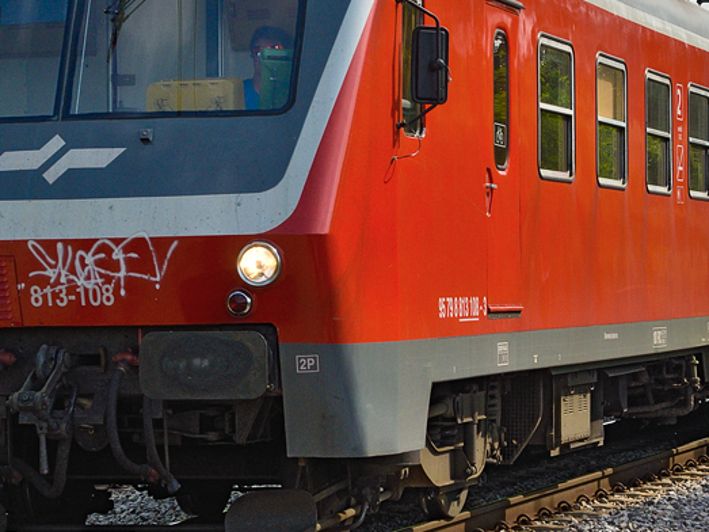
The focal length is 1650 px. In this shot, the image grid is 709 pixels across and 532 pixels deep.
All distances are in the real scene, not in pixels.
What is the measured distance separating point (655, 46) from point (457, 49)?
12.2 feet

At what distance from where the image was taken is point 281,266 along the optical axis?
727 centimetres

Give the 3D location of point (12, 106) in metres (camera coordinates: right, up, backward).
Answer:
(-1.59, 0.74, -7.65)

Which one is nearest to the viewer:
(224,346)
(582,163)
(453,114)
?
(224,346)

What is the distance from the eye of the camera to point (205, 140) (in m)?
7.38

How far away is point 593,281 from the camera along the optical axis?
34.6ft

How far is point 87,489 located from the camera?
8.65 m

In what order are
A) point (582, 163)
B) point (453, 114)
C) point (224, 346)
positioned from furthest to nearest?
point (582, 163)
point (453, 114)
point (224, 346)

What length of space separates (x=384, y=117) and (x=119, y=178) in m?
1.27

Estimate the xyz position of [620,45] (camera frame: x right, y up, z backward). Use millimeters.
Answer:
(1790, 1484, -11102)

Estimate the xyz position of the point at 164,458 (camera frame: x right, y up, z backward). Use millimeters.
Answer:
(-875, -883, -7655)

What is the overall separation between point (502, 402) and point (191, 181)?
3.31 metres

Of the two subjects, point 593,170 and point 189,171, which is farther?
point 593,170

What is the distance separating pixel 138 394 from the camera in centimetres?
746

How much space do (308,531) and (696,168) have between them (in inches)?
244

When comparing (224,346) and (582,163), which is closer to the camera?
(224,346)

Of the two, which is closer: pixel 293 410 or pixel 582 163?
pixel 293 410

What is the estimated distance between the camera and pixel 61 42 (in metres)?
7.64

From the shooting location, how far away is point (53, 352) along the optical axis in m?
7.55

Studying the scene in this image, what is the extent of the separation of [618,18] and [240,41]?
429cm

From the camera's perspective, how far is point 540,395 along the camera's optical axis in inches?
401

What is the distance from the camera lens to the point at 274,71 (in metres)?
7.48

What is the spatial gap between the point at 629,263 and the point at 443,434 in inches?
111
